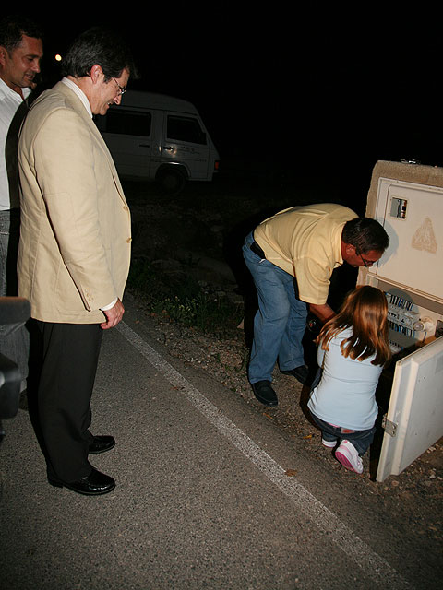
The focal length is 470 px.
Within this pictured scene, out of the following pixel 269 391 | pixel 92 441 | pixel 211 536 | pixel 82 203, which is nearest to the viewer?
pixel 82 203

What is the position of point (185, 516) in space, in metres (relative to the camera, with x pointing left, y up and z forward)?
(0.20, -1.27, 2.70)

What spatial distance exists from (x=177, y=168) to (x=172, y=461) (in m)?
10.9

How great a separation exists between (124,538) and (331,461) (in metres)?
1.47

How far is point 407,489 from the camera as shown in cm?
301

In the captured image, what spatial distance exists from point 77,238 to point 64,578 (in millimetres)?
1661

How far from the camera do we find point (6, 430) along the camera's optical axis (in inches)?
130

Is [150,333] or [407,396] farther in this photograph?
[150,333]

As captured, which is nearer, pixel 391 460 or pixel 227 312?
pixel 391 460

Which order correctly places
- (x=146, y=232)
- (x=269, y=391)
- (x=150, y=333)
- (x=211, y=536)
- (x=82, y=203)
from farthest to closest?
(x=146, y=232)
(x=150, y=333)
(x=269, y=391)
(x=211, y=536)
(x=82, y=203)

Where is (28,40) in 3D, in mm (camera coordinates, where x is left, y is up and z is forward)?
(1289, 1701, 3156)

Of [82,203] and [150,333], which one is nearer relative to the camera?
[82,203]

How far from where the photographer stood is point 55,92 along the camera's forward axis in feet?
7.32

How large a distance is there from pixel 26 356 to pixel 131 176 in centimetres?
1013

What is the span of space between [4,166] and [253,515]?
2.74 m

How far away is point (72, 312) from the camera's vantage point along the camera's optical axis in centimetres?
241

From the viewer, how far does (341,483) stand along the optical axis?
9.89 feet

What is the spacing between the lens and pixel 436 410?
3.01m

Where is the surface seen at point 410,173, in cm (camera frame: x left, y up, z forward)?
(-133, 86, 334)

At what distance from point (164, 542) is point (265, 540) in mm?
542

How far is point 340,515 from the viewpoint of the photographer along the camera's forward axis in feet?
9.03

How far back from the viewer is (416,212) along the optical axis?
3.40 m

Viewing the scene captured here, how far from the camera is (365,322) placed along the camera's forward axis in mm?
2961
